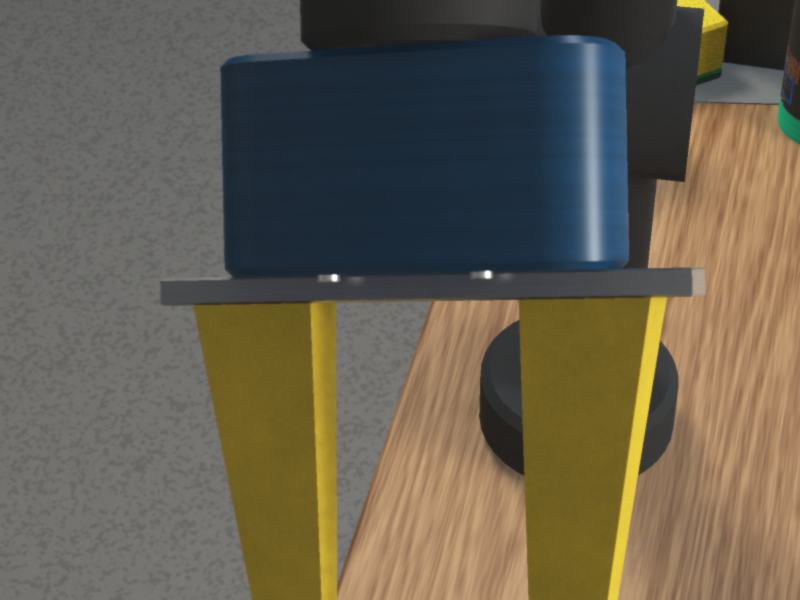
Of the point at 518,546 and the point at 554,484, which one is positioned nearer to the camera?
the point at 554,484

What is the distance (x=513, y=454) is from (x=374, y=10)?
0.510 m

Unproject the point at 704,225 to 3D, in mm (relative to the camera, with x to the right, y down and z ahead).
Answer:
(157, -38, 1031)

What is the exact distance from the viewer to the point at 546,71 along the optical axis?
15.89 inches

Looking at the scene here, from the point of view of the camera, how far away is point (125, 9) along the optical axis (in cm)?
228.8

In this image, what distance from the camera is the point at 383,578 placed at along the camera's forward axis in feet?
2.834

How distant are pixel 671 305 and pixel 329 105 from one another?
1.931 ft

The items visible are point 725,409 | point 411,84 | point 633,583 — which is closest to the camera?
point 411,84

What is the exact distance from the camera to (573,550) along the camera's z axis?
1.362ft

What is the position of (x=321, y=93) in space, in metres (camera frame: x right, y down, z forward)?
(-0.016, -0.043, 0.420)

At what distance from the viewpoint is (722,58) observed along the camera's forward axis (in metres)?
1.111

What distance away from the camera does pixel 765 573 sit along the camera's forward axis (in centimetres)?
86.4

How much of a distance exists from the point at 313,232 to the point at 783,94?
2.287 ft

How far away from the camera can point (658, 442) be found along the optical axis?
0.897 meters

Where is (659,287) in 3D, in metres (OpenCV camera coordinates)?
(0.053, -0.003, 0.406)

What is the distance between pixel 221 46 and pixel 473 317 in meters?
1.307

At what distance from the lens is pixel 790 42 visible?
3.456 feet

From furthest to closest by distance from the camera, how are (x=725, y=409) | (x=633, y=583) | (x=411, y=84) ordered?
1. (x=725, y=409)
2. (x=633, y=583)
3. (x=411, y=84)

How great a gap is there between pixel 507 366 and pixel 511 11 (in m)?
0.503

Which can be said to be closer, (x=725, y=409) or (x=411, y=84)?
(x=411, y=84)

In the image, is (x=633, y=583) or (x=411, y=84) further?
(x=633, y=583)

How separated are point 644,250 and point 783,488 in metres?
0.141

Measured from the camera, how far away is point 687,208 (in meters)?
1.041
